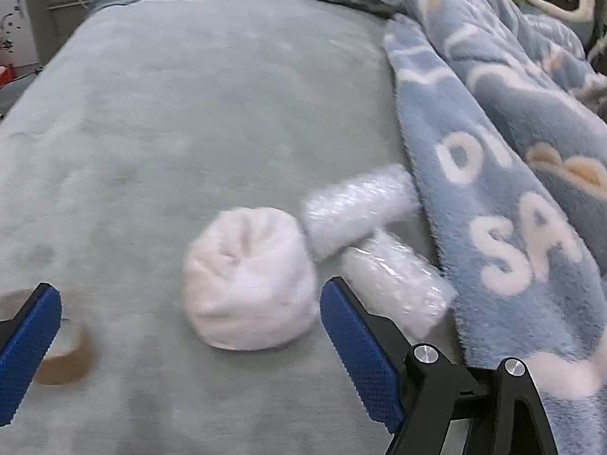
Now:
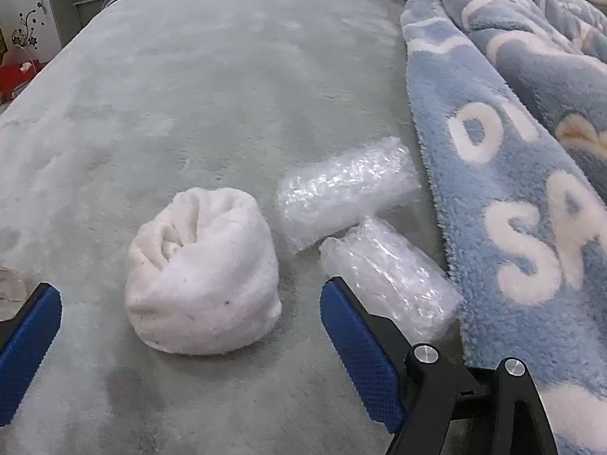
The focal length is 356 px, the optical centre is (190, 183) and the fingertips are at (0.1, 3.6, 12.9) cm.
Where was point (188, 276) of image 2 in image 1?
[256, 284]
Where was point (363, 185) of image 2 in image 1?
[376, 204]
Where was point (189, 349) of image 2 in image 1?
[252, 345]
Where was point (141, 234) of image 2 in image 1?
[199, 249]
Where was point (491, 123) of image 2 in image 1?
[473, 150]
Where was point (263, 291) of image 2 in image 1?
[308, 292]
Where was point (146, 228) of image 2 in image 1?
[202, 244]
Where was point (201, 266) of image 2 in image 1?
[267, 275]
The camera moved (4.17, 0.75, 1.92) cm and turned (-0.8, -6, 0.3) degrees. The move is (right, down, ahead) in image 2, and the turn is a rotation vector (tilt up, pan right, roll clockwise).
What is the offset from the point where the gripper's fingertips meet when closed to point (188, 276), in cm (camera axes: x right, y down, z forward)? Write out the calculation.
Same point in image 1: (256, 284)
Lens distortion: small
Corrected for the turn = (256, 284) rotated by (0.8, 6, -0.3) degrees = (296, 281)
Shift in x = 296 - 188 = 108 px
Pixels from centre = 296 - 190 = 106 px
Depth = (focal length * move right - pixels from centre * move ahead) / shift = (356 * 4.17 - 106 * 1.92) / 108 = (1484.52 - 203.52) / 108 = 1281 / 108 = 11.9 cm
Right of the camera = (x - centre x) * depth / focal length = (188 - 190) * 11.9 / 356 = -0.1 cm
Down from the camera = (y - centre y) * depth / focal length = (276 - 183) * 11.9 / 356 = 3.1 cm
From the fingertips = (right, down, depth) - fingertips = (-0.1, 3.1, 11.9) - (0.1, 3.6, 12.9) = (-0.2, -0.5, -1.0) cm
Between the fingers? yes
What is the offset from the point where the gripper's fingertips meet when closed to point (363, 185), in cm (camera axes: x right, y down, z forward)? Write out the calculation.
Same point in image 1: (376, 204)
Lens distortion: too large to triangulate
Depth by eye ~ 14.2 cm
Right of the camera ~ 7.5 cm
Down from the camera ~ 0.1 cm
From the fingertips = (right, down, depth) - fingertips = (7.5, 0.1, 14.2) - (0.1, 3.6, 12.9) = (7.4, -3.5, 1.3) cm
Between the fingers? no
